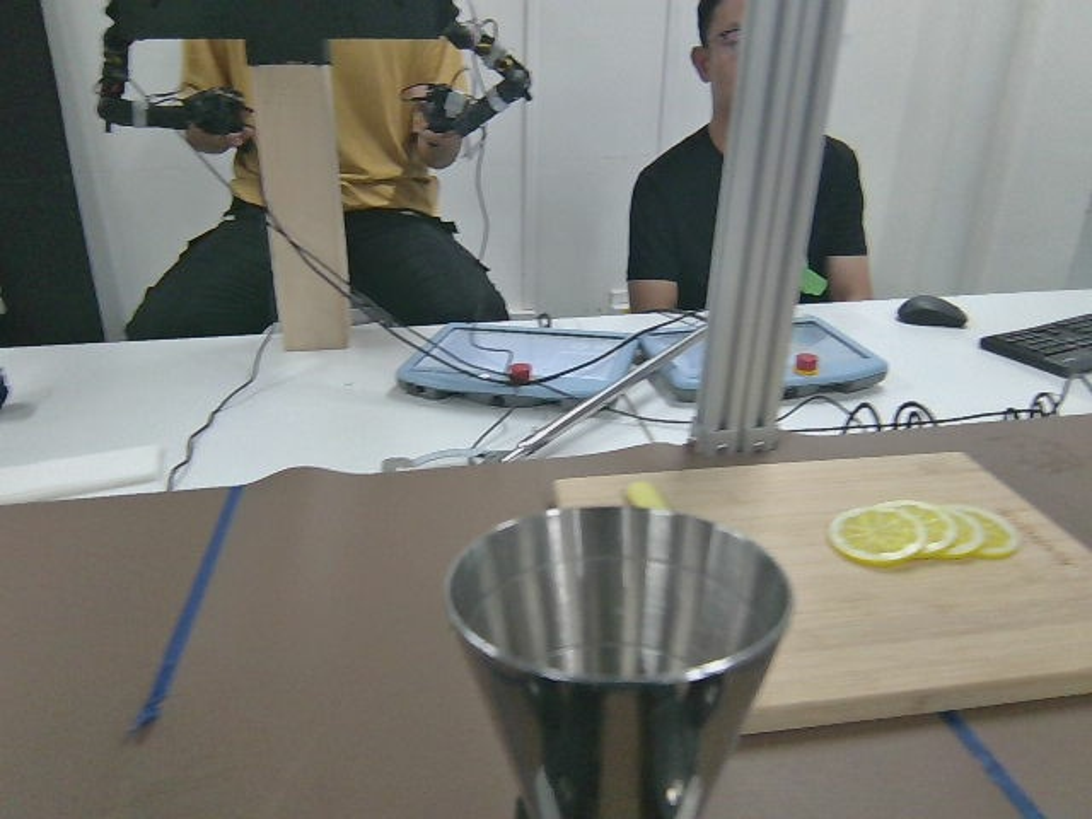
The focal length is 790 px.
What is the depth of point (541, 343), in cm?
112.4
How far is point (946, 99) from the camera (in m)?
2.453
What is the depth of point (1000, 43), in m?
2.289
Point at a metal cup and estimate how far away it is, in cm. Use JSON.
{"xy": [620, 630], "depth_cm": 13.9}
